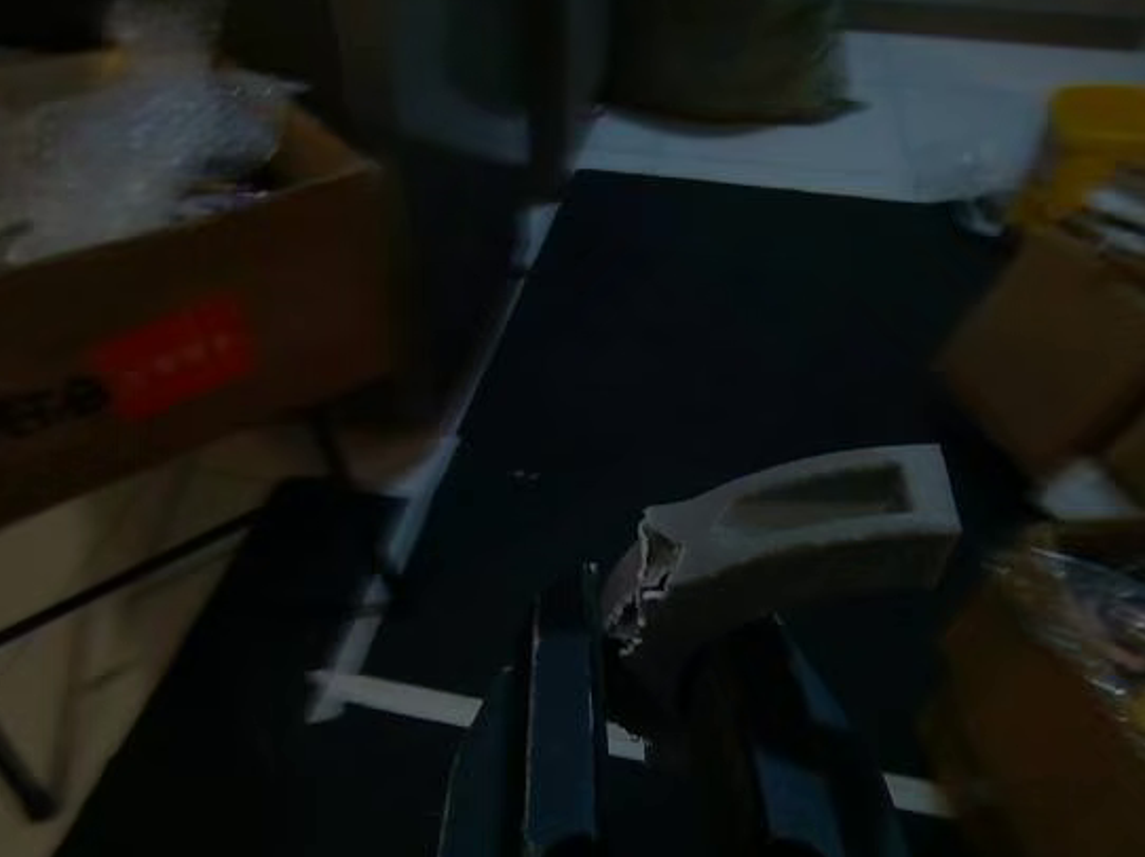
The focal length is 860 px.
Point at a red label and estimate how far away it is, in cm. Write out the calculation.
Position in the image: (186, 355)
Edges: (109, 388), (247, 329)
Size in pixels = √((247 − 109)² + (388 − 329)²) = 150 px
True size ≈ 9.3 cm
Distance = focal length × true size ÷ size in pixels = 860 × 9.3 ÷ 150 = 53.3 cm
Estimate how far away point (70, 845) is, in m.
0.787
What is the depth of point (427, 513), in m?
1.067
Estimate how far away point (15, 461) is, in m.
0.538
